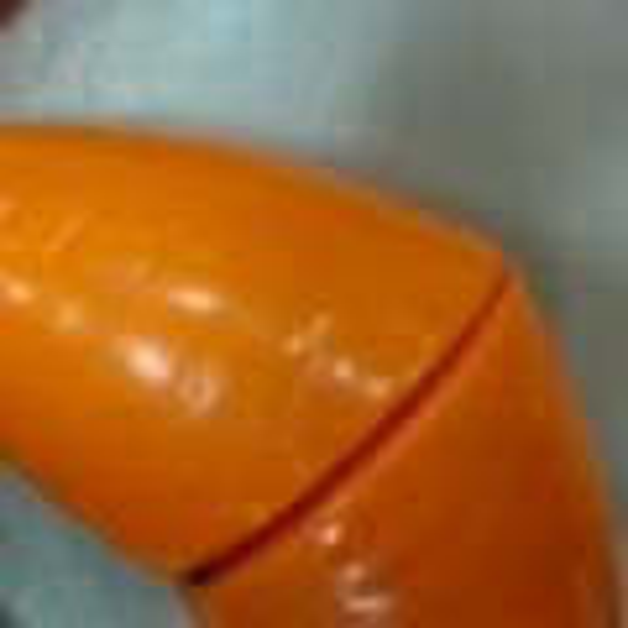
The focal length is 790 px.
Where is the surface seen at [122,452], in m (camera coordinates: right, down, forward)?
(-0.014, 0.007, 0.050)

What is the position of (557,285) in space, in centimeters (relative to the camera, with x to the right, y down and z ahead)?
(2.2, -0.5, 7.9)

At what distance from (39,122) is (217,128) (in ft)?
0.061

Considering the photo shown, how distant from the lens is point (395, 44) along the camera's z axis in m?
0.073

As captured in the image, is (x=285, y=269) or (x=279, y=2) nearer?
(x=285, y=269)

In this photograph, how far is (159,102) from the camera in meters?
0.075

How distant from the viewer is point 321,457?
0.047 meters

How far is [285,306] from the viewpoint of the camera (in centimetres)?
4.8

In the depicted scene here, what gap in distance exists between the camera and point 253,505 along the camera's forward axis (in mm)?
48

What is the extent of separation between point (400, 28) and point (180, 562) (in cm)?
5.0

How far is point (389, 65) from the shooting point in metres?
0.074

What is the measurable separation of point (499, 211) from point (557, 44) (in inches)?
0.61

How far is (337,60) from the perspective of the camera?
0.243 ft

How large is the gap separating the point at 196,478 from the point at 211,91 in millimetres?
42

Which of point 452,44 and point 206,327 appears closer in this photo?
point 206,327

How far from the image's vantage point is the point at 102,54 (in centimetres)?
7.4

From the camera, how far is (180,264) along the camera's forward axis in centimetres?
5.0

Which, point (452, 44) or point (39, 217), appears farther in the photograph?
point (452, 44)

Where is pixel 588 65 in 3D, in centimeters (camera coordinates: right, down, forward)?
(2.2, -2.5, 7.2)
